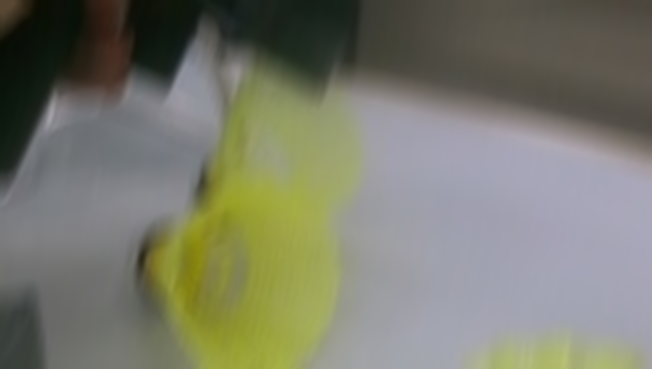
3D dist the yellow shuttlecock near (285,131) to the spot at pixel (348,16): 43.3 in
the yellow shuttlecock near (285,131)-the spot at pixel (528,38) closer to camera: the yellow shuttlecock near (285,131)
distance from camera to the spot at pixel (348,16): 54.9 in
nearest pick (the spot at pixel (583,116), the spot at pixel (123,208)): the spot at pixel (123,208)
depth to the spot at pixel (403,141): 19.4 in
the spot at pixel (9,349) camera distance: 3.1 in
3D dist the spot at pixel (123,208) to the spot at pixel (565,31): 55.3 in
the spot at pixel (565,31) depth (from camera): 64.1 in
